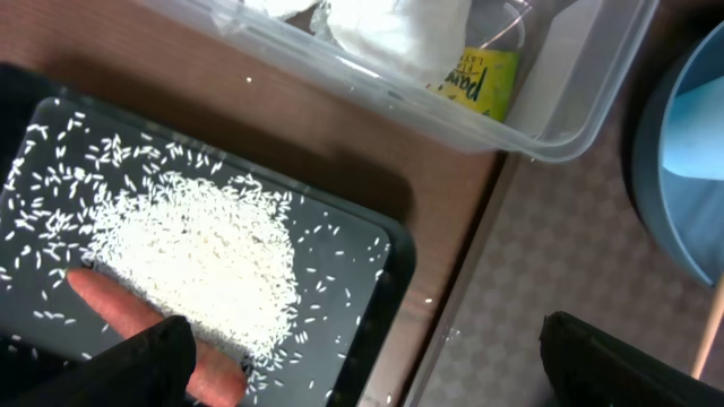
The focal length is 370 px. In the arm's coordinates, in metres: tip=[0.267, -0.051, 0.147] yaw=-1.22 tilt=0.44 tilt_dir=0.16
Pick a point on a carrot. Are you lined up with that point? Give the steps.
Carrot: pixel (217, 382)
Where the gripper would land: (342, 248)
Error right in the picture: about -0.078 m
Error up in the picture: about -0.083 m
Picture right, in the arm's axes = (cos(yaw), sin(yaw)) = (cos(-1.22), sin(-1.22)) = (0.344, -0.939)
Picture up, in the arm's axes = (-sin(yaw), cos(yaw)) = (0.939, 0.344)
Move = error right * picture right + error up * picture up = -0.078 * (0.344, -0.939) + (-0.083) * (0.939, 0.344) = (-0.105, 0.045) m
Goal = tip + move = (0.267, -0.051) + (-0.105, 0.045) = (0.162, -0.006) m
Length of the move = sqrt((-0.105)^2 + 0.045^2) = 0.114 m
Lined up (within 0.02 m)? 0.114 >= 0.02, so no
